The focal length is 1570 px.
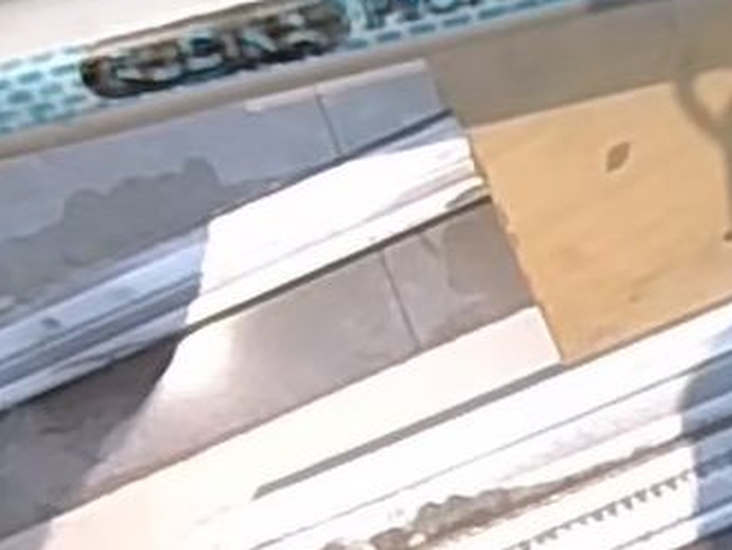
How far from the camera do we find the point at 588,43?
0.435 meters

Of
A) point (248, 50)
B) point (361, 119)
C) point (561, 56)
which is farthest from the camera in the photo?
point (361, 119)

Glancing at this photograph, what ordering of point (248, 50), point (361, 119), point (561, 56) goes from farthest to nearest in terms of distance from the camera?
point (361, 119) → point (561, 56) → point (248, 50)

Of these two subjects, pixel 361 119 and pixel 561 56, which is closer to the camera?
pixel 561 56

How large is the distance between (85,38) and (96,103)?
1.1cm

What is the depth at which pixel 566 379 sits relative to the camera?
43.6cm

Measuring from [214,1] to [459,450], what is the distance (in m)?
0.209

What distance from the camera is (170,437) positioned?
505 mm

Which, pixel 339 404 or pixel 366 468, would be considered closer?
pixel 366 468

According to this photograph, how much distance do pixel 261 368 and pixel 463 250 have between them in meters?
0.075

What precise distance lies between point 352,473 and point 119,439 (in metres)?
0.106

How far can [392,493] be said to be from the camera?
0.436 meters

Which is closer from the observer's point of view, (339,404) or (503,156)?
(503,156)

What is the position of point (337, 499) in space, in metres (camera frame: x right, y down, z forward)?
(-0.008, 0.063, 0.438)

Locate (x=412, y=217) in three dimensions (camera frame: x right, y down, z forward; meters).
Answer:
(0.014, -0.017, 0.476)

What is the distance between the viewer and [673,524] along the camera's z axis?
0.455 metres

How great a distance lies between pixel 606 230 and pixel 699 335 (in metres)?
0.041

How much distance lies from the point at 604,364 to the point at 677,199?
53mm

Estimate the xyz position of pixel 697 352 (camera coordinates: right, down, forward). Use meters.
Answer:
(0.090, 0.021, 0.430)

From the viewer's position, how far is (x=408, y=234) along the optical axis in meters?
0.482

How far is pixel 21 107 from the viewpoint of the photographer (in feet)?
0.854

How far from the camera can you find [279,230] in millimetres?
475

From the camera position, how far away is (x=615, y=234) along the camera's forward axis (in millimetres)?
449
